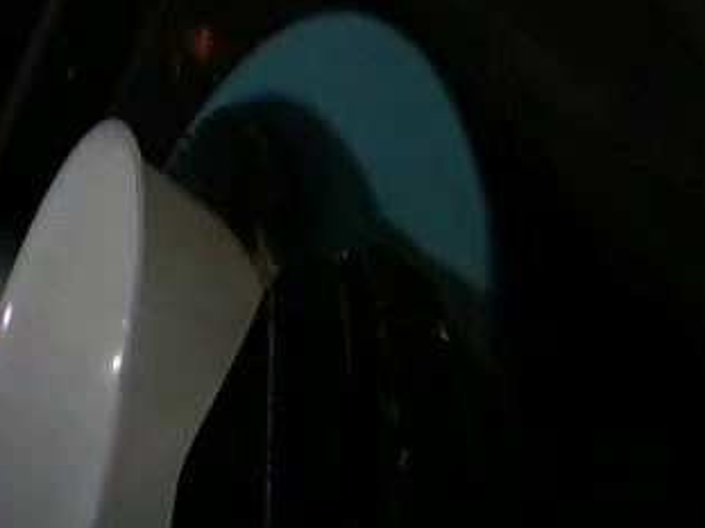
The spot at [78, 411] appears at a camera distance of 241 mm.
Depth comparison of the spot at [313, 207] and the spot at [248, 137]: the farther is the spot at [248, 137].
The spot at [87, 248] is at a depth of 218 mm.
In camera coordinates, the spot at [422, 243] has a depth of 148 mm.
